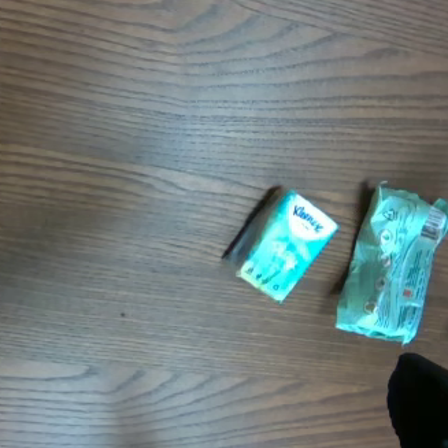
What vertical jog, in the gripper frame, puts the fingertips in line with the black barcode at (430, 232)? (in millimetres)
down 95 mm
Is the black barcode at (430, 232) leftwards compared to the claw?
no
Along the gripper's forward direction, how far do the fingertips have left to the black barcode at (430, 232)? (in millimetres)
roughly 238 mm
